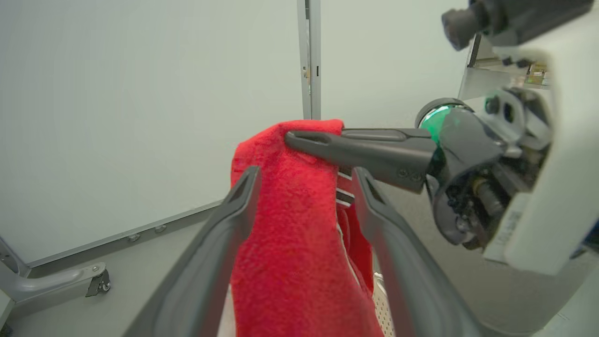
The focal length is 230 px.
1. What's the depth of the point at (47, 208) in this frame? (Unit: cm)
Around 58.7 cm.
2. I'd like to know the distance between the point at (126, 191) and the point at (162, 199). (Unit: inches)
4.1 in
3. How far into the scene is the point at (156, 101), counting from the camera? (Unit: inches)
Roughly 24.5 in from the viewpoint.
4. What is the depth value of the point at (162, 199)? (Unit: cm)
About 73.5 cm from the camera.
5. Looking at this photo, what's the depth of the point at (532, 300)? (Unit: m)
That's 0.345 m.
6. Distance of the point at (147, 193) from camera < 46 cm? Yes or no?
no
